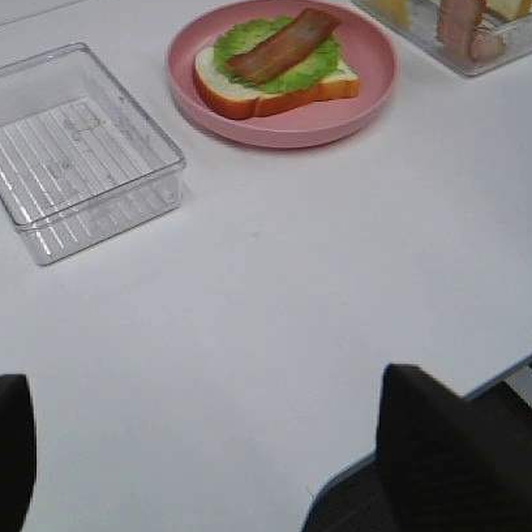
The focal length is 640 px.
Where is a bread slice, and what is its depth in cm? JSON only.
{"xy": [234, 101], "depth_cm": 55.7}
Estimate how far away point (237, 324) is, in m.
0.43
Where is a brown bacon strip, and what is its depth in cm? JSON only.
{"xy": [300, 38], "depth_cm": 59.5}
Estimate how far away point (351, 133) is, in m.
0.55
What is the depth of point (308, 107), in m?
0.58
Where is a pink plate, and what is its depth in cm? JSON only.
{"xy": [321, 123], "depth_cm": 56.3}
